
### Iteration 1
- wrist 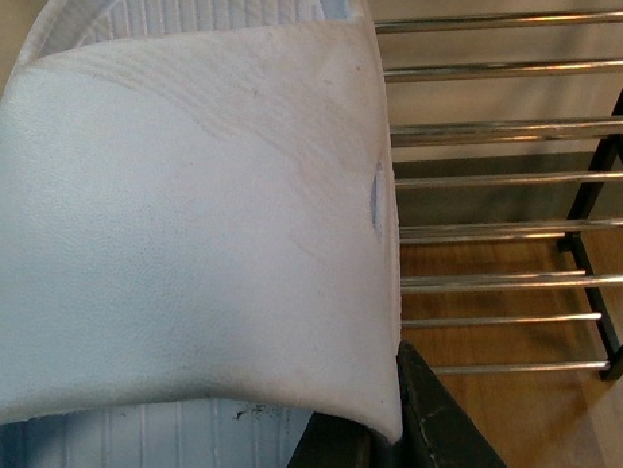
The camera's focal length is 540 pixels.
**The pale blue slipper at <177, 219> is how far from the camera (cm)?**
7.8 centimeters


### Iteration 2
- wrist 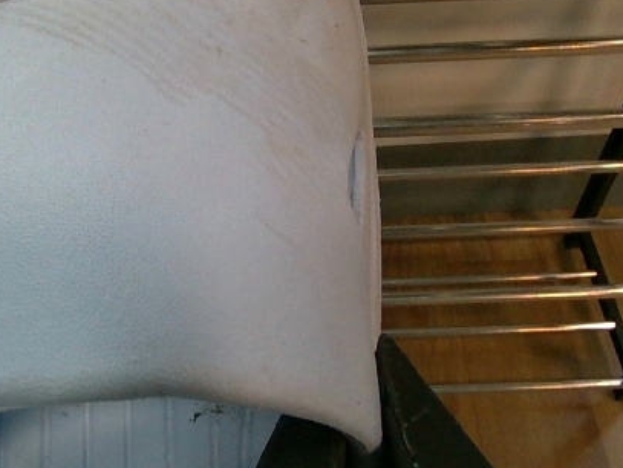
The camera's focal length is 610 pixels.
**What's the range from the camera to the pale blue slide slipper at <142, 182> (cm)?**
7.7 centimeters

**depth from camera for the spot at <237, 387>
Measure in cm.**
6.9 centimeters

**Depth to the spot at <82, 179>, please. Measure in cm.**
7.8 centimeters

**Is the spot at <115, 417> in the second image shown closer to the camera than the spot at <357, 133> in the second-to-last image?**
no

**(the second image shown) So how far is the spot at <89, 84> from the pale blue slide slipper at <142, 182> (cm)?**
1.8 centimeters

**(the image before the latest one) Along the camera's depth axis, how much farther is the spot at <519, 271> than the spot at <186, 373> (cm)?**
59.4 centimeters

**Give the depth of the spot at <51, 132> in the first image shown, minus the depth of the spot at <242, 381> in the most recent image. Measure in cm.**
2.1 centimeters

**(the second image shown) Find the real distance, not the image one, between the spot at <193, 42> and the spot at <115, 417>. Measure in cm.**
7.3 centimeters

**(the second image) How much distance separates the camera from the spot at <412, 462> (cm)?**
7.0 centimeters

